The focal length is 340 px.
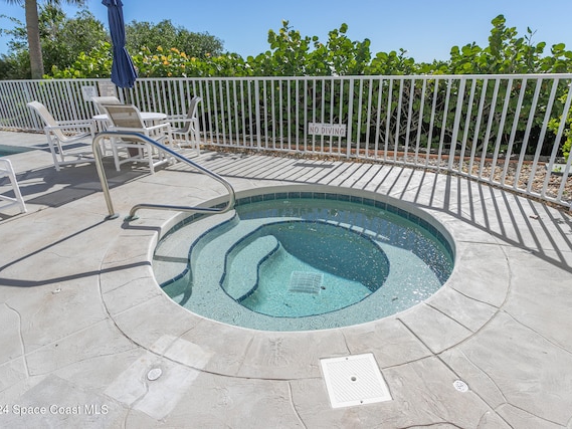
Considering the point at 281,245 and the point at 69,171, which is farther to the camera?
the point at 69,171

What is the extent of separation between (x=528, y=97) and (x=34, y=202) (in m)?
6.73

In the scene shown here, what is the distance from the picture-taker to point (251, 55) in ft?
21.4

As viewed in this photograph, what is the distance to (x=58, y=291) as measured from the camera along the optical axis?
2.21 m

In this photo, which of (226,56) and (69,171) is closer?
(69,171)

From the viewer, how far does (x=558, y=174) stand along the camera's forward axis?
14.8 ft

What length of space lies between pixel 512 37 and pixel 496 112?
1086mm

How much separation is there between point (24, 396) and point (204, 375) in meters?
0.77

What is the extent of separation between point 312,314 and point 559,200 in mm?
2920

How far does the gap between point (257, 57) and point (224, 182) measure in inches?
184

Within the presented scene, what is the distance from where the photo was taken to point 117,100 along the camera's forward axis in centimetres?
565

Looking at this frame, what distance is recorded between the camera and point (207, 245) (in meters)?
3.15

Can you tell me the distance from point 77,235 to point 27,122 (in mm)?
8423

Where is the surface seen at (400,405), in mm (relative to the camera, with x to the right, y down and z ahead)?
(481, 800, 1400)

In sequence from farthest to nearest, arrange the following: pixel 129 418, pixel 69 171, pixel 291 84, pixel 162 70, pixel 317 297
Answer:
pixel 162 70, pixel 291 84, pixel 69 171, pixel 317 297, pixel 129 418

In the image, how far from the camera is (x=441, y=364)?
5.21ft

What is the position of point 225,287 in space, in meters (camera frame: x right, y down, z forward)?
(-0.46, 0.56, 2.59)

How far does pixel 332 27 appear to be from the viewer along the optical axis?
5.92 metres

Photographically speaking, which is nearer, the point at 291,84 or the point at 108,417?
the point at 108,417

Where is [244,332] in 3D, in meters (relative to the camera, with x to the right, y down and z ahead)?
(-0.22, 0.64, 1.84)

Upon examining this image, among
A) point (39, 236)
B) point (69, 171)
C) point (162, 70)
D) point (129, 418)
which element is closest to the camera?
point (129, 418)

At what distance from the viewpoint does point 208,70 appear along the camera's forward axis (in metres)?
6.90

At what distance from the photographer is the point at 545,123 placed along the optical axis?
3341 millimetres
